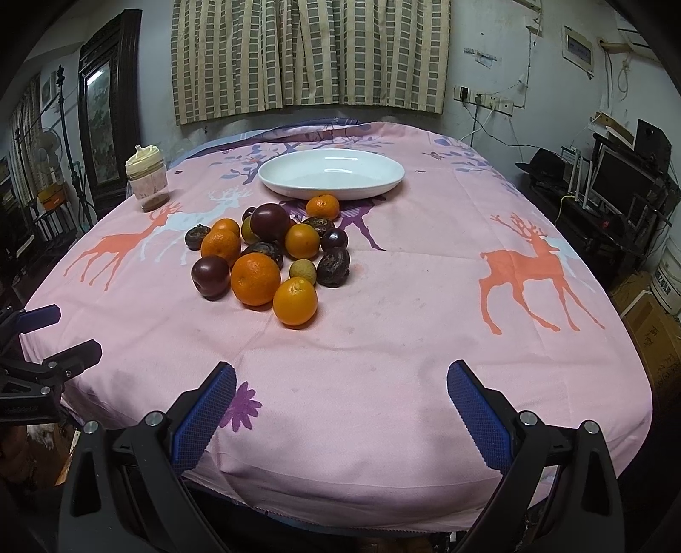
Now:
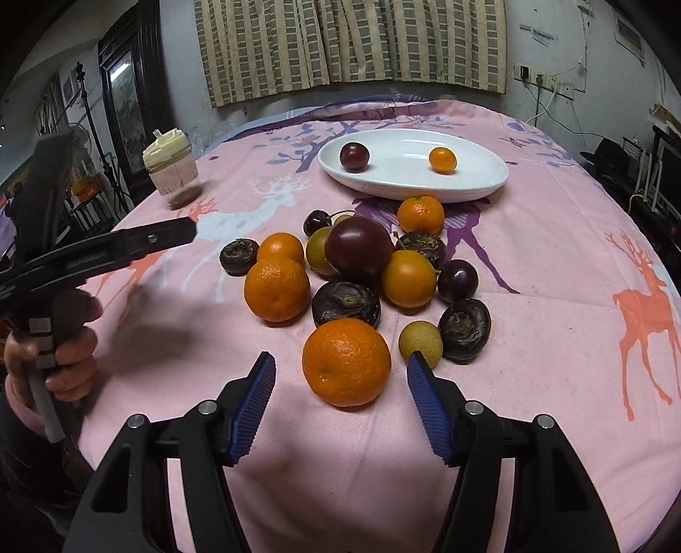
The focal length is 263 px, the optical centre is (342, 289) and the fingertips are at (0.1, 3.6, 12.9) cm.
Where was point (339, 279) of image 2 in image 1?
[258, 241]
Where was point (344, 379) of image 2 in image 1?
[250, 279]
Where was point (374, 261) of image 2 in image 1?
[279, 229]
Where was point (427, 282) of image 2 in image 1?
[310, 239]
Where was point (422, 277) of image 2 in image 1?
[307, 236]
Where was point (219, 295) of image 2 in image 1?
[183, 261]
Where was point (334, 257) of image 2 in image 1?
[255, 227]
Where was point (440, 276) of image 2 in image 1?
[322, 239]
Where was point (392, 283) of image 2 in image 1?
[289, 242]
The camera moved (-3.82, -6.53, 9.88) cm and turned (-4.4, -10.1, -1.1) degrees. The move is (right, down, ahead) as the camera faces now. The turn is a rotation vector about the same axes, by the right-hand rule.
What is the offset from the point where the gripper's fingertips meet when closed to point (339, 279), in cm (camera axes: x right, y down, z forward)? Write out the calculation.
Match in image 1: (258, 241)
Lens distortion: small
With the camera's turn undone = (258, 241) rotated by (4.4, 10.1, 1.1) degrees = (307, 221)
Disparity in y = 221 - 279 = -58 px
Pixels from centre = 221 - 289 = -68 px
Depth = (focal length * move down - pixels from centre * move ahead) / disparity = (263 * (-6.53) - (-68) * 9.88) / (-58) = (-1717.39 - (-671.84)) / (-58) = -1045.55 / (-58) = 18.0 cm
Right of the camera = (x - centre x) * depth / focal length = (339 - 342) * 18.0 / 263 = -0.2 cm
Down from the camera = (y - centre y) * depth / focal length = (279 - 289) * 18.0 / 263 = -0.7 cm
From the fingertips = (right, down, depth) - fingertips = (-0.2, -0.7, 18.0) - (0.1, 3.6, 12.9) = (-0.3, -4.3, 5.1) cm
If I closed now, would that point be between the fingertips? no
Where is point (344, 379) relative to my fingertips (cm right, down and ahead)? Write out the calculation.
Match in image 1: (250, 279)
Lens distortion: small
With the camera's turn undone = (250, 279) rotated by (4.4, 10.1, 1.1) degrees = (300, 258)
Disparity in y = 258 - 379 = -121 px
Pixels from centre = 258 - 289 = -31 px
Depth = (focal length * move down - pixels from centre * move ahead) / disparity = (263 * (-6.53) - (-31) * 9.88) / (-121) = (-1717.39 - (-306.28)) / (-121) = -1411.11 / (-121) = 11.7 cm
Right of the camera ≈ 0.1 cm
Down from the camera ≈ 4.2 cm
From the fingertips = (right, down, depth) - fingertips = (0.1, 4.2, 11.7) - (0.1, 3.6, 12.9) = (0.0, 0.6, -1.2) cm
If I closed now, would that point be between the fingertips? yes
